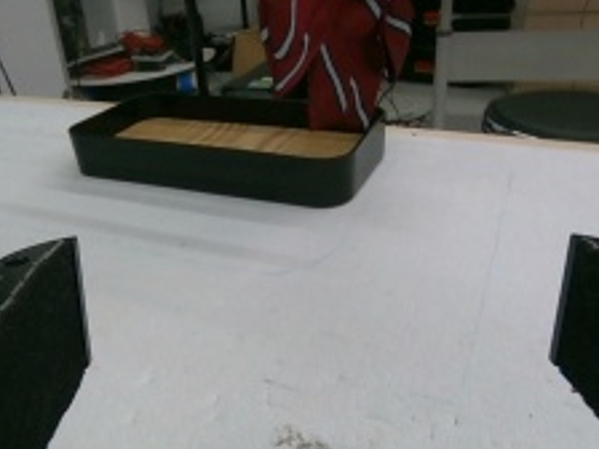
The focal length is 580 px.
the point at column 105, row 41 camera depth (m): 3.022
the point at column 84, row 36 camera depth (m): 2.998
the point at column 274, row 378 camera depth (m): 0.213
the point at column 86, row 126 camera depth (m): 0.400
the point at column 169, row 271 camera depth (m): 0.280
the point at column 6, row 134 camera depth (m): 0.481
